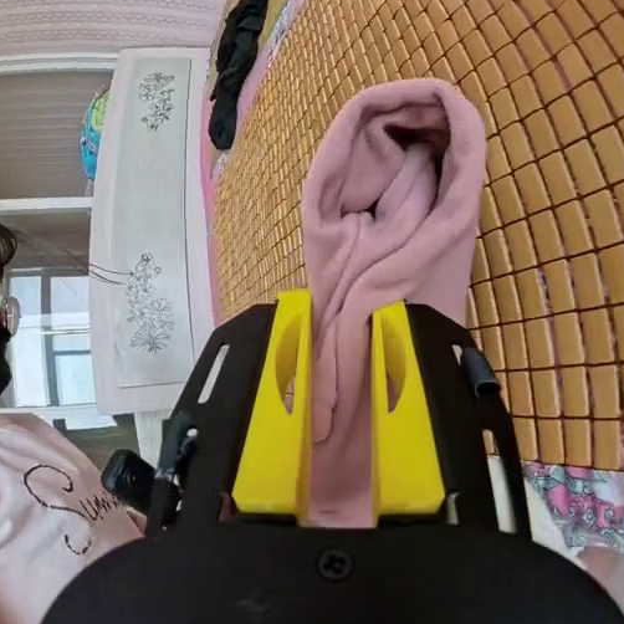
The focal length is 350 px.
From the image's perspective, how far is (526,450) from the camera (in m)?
0.26

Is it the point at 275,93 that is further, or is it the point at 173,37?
the point at 173,37

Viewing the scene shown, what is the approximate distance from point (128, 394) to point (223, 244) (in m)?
0.75

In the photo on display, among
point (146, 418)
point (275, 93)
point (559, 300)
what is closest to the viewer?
point (559, 300)

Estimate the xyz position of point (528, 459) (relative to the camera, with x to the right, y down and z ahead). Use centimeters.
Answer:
(18.7, 13.3, 25.2)

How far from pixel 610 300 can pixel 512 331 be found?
9.1cm

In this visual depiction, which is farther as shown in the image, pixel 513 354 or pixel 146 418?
pixel 146 418

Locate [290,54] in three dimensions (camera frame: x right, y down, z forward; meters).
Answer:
(-0.059, -0.571, 0.642)

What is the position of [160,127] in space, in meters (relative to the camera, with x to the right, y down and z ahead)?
(-0.776, -0.906, 1.502)

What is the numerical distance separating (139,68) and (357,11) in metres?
1.73

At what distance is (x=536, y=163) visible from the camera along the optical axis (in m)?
0.22

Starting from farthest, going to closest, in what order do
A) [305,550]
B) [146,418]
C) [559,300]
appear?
[146,418] → [559,300] → [305,550]

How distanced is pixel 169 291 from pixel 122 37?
1483 millimetres

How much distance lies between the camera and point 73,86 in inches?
60.99

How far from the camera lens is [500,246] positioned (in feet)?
0.88

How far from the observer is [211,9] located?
52.85 inches

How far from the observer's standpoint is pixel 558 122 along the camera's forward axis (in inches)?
7.75

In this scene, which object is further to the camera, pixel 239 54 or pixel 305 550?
pixel 239 54

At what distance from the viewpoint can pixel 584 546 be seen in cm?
20.4

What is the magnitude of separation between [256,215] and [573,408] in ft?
2.65

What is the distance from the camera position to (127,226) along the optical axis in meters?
1.41

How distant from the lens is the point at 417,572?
0.144 feet

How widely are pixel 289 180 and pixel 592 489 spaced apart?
686 mm
